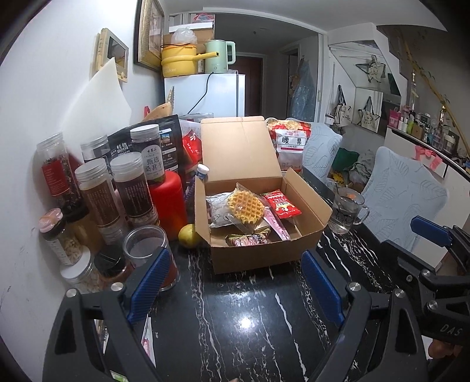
Q: Is it false that the box at 238,151 is bigger than the golden waffle in real life?
A: no
Q: Which is less likely to get stuck when fed through a small hole, the red sachet at 279,203 or the box at 238,151?
A: the red sachet
